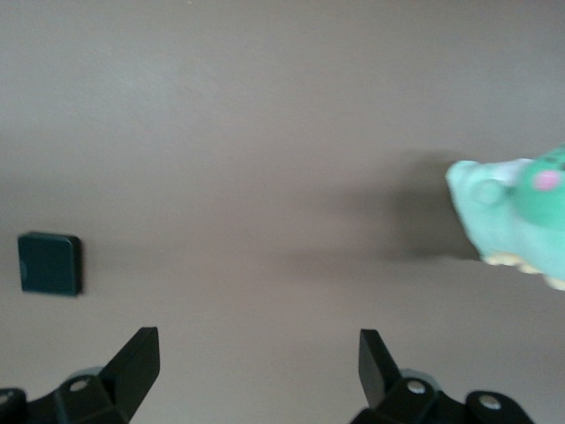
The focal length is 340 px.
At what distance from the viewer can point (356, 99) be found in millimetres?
402

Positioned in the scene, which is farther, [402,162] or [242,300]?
[242,300]

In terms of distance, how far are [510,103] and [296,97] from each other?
0.829 ft

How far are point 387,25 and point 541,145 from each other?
0.235 metres

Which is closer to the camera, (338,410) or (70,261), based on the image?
(70,261)

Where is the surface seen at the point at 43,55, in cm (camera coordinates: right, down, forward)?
(-28.5, -18.7, 40.0)

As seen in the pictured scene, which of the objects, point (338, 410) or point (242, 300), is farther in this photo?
point (338, 410)

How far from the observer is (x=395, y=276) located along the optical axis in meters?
0.449

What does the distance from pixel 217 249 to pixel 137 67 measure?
0.240 m

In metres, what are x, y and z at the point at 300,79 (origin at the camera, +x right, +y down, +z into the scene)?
(0.019, -0.156, 0.399)

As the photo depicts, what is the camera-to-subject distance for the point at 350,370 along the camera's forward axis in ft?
1.578

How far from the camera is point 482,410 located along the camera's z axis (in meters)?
0.093

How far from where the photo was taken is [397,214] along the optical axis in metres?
0.430

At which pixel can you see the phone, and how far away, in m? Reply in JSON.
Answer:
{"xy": [50, 263], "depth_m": 0.443}

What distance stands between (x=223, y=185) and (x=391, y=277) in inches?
9.78

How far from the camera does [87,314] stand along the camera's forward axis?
47.3cm

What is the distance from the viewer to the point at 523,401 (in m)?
0.483

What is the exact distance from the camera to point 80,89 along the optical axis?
0.407 metres
